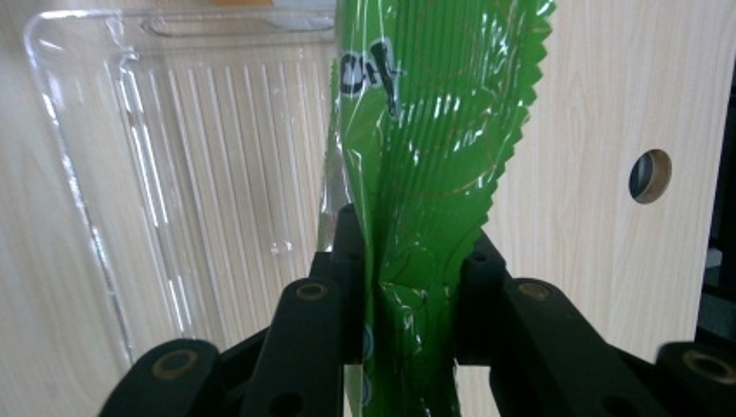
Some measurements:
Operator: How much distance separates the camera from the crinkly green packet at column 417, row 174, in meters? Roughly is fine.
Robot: 0.07 m.
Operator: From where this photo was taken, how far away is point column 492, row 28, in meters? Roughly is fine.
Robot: 0.07 m.
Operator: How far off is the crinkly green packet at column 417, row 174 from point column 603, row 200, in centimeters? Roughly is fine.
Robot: 32 cm.
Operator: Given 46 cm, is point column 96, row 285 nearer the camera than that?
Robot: Yes.
